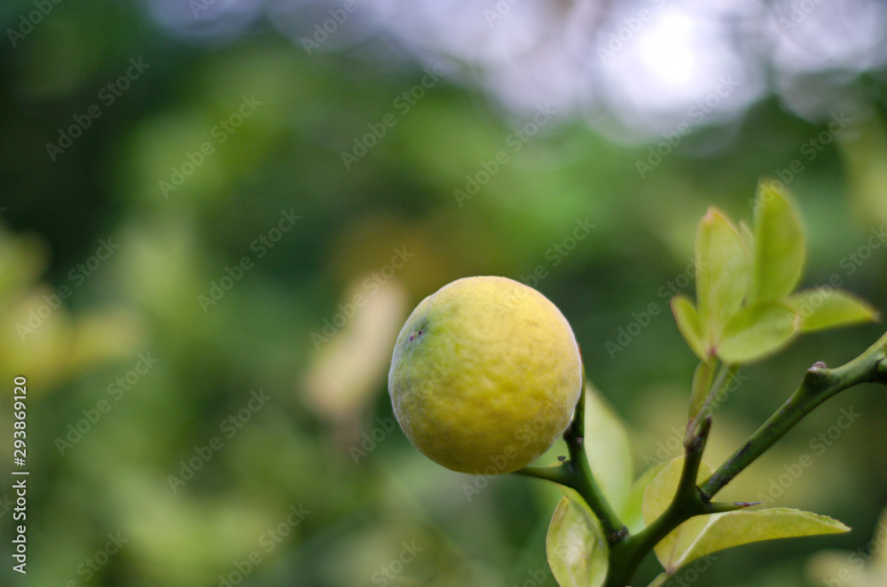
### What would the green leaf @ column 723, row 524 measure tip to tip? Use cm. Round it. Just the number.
4

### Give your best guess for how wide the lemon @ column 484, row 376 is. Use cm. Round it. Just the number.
4

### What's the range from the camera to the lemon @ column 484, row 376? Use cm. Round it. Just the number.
19

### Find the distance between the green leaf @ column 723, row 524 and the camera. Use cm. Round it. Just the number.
19

